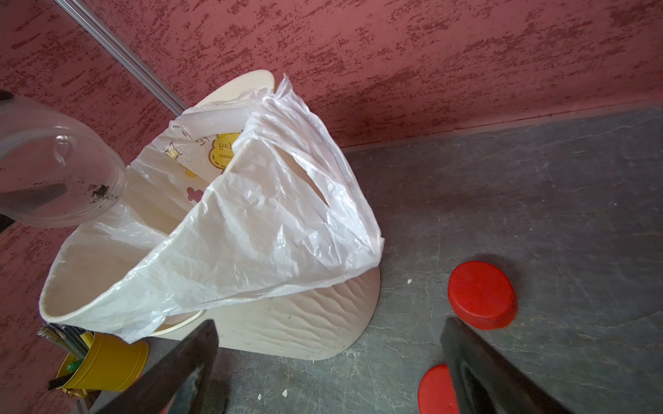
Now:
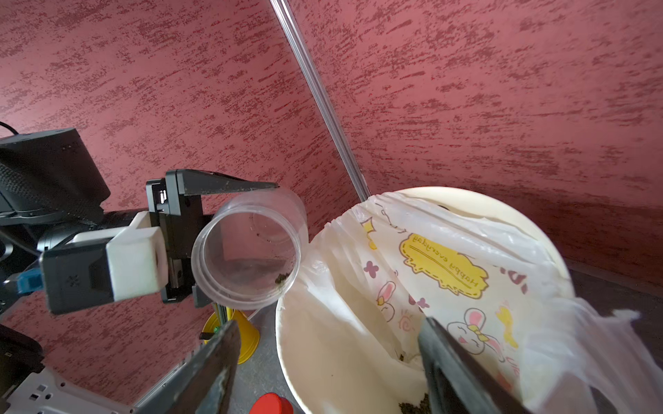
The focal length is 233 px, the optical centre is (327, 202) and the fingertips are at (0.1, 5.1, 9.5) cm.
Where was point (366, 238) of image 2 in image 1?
[179, 166]
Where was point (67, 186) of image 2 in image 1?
out of view
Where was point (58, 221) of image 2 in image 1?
out of view
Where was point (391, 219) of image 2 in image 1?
[191, 136]
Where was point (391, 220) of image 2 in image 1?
[191, 136]
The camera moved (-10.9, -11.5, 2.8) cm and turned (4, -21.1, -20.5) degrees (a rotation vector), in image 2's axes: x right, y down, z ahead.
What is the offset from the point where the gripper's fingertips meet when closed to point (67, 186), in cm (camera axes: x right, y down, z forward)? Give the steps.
Match in image 1: out of view, so can't triangulate
Depth by eye ≈ 18.2 cm
Right of the camera = (x - centre x) × depth / focal length = (67 - 327) × 18.2 / 233 = -20.3 cm
Down from the camera = (y - centre y) × depth / focal length = (186 - 202) × 18.2 / 233 = -1.2 cm
Offset = (right, down, depth) - fingertips = (-20.3, -1.2, 18.2) - (0.1, 5.1, 9.5) = (-20.4, -6.3, 8.7) cm
Would the fingertips close on that exact spot? no
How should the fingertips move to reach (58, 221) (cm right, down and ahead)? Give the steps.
Match in image 1: out of view, so can't triangulate
Depth by eye ≈ 17.6 cm
Right of the camera ≈ -20.4 cm
Down from the camera ≈ 1.3 cm
Offset = (right, down, depth) - fingertips = (-20.4, 1.3, 17.6) - (0.1, 5.1, 9.5) = (-20.5, -3.8, 8.1) cm
Would the fingertips close on that exact spot? no
